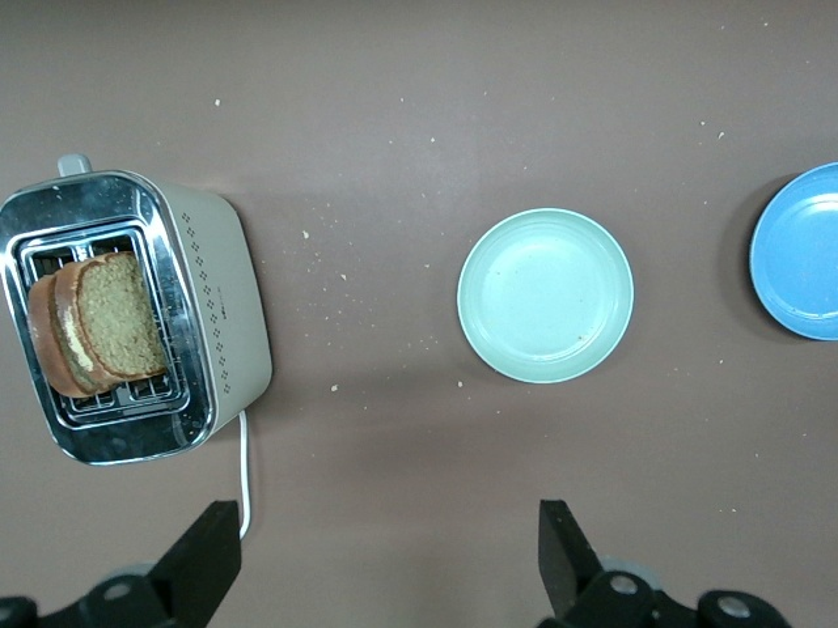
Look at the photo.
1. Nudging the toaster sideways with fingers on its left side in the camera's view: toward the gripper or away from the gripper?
toward the gripper
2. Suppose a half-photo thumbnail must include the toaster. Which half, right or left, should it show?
left
